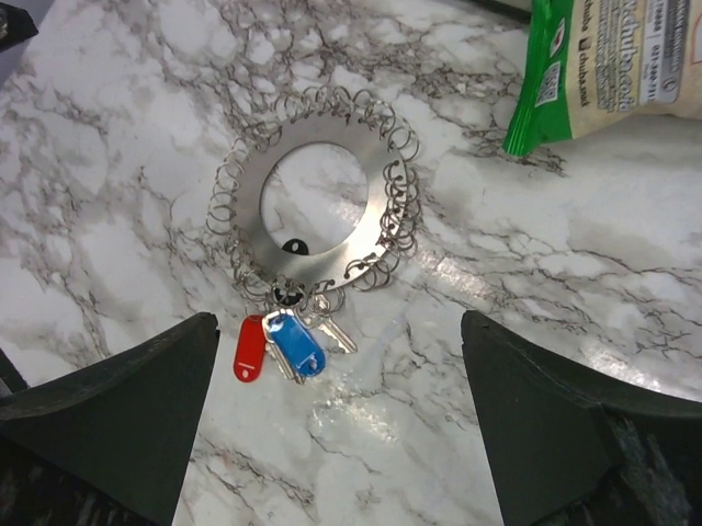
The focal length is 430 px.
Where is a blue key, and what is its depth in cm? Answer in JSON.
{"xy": [303, 353], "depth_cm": 29.4}
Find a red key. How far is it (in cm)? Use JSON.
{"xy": [249, 355], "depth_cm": 30.8}
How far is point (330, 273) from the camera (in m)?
0.301
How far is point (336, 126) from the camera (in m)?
0.319
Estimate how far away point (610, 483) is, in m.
0.064
